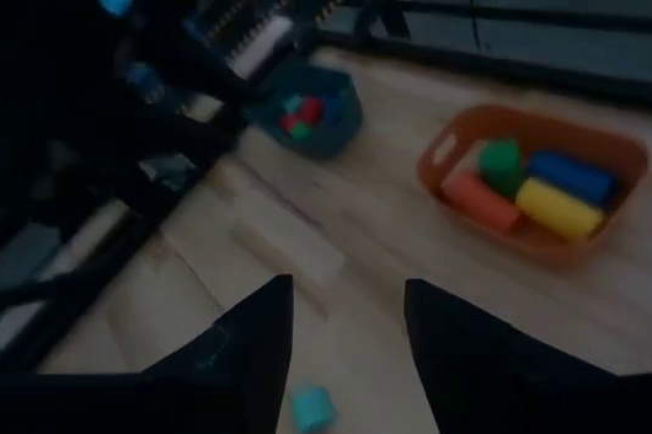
Suppose a person claims the blue block at (x=587, y=182) is farther from the lens than the red block at (x=310, y=112). Is that person right or wrong?

wrong

Using a camera frame where z increases straight out from the lens, is the z value of the yellow block at (x=546, y=203) smaller than that of the red block at (x=310, y=112)?

yes

If the robot exchanged the positions of the red block at (x=310, y=112) and the yellow block at (x=546, y=203), would the red block at (x=310, y=112) appear on the right or left of the yellow block at (x=546, y=203)?

right

To drag a selection box from the center of the blue block at (x=587, y=182) to the center of the red block at (x=310, y=112) in top-origin pixel coordinates, would the y displacement be negative or positive?

negative

If this image were rotated 180 degrees, which side of the yellow block at (x=546, y=203) would the gripper be on, left or right?

right

